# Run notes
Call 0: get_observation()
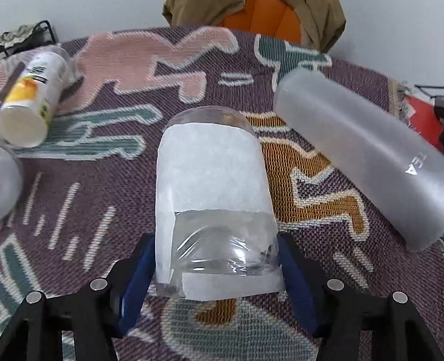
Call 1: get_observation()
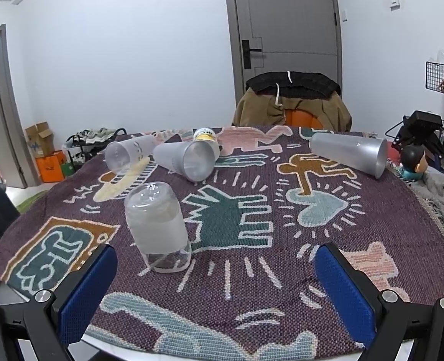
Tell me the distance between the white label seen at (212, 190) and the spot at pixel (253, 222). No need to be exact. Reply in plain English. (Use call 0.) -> The distance from the white label seen at (212, 190) to the spot at pixel (253, 222) is 22 millimeters.
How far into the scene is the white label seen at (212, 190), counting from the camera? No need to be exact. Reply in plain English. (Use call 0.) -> The distance from the camera to the white label seen at (212, 190) comes out to 100 millimeters.
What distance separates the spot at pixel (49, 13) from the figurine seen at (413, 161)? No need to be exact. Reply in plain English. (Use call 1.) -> The spot at pixel (49, 13) and the figurine seen at (413, 161) sit about 2923 millimeters from each other.
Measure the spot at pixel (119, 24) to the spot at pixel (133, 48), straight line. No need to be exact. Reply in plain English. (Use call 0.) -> From the spot at pixel (119, 24) to the spot at pixel (133, 48) it is 1445 millimeters.
